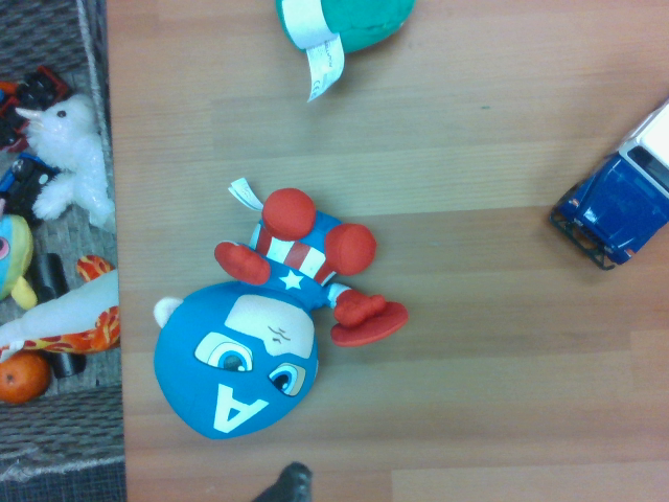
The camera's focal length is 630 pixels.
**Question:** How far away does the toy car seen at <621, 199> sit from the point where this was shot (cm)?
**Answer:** 40.1 centimeters.

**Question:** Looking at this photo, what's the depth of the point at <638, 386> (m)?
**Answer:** 0.434 meters.

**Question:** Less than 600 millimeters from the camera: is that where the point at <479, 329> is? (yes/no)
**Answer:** Yes.

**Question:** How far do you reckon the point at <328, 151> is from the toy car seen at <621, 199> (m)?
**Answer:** 0.194 meters.

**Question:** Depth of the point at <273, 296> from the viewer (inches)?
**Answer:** 15.1 inches.

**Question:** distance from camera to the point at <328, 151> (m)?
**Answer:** 0.450 meters.

